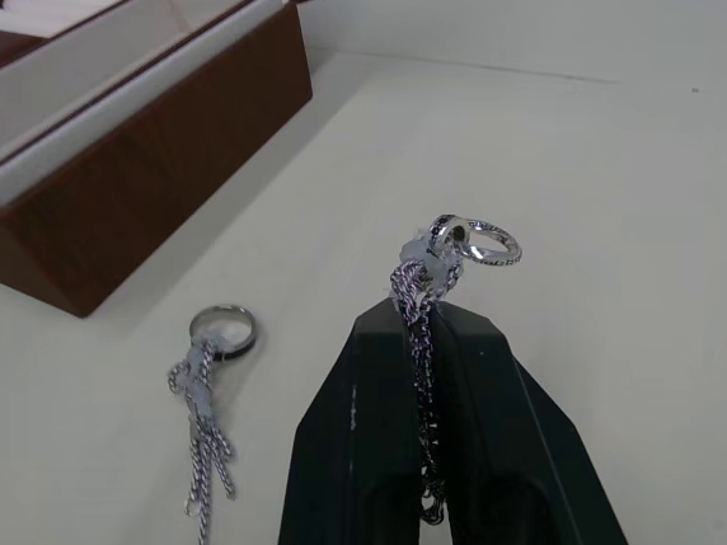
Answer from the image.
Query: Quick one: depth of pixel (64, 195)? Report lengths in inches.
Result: 6.8 inches.
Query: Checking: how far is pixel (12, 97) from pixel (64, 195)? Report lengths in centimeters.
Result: 8.3 centimeters.
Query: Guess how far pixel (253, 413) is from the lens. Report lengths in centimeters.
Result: 15.2 centimeters.
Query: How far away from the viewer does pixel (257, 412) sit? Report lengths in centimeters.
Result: 15.2 centimeters.
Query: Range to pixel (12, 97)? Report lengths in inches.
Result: 8.5 inches.
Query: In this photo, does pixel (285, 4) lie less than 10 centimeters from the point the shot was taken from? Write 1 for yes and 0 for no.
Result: 0
